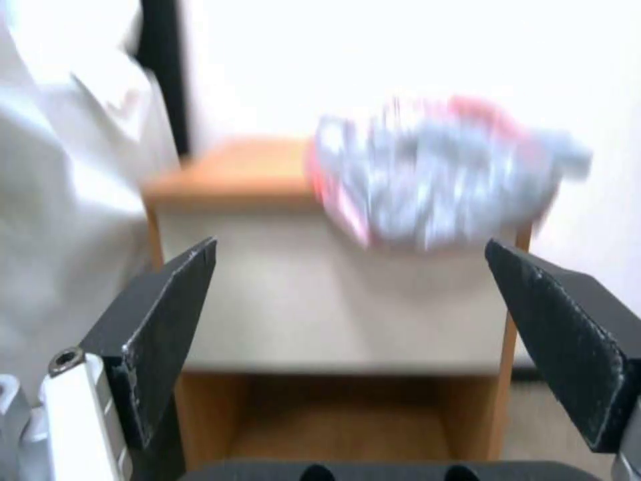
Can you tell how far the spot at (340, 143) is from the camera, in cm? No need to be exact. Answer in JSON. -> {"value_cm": 37}
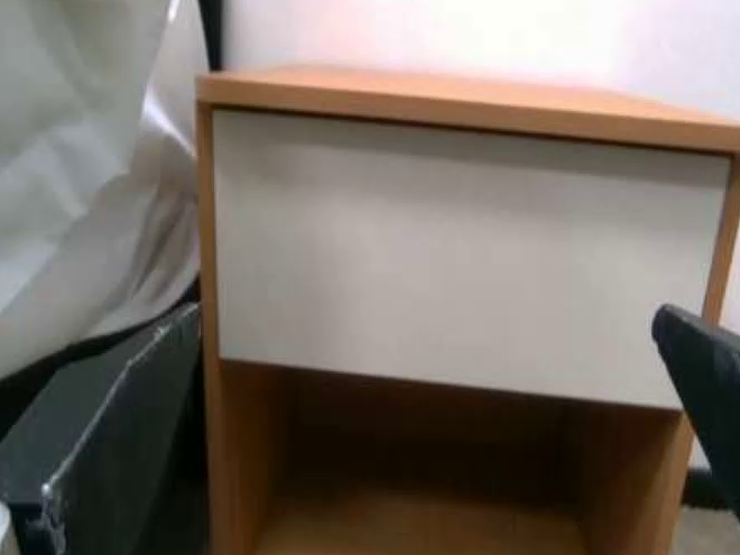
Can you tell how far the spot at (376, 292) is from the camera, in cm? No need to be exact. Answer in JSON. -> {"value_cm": 41}
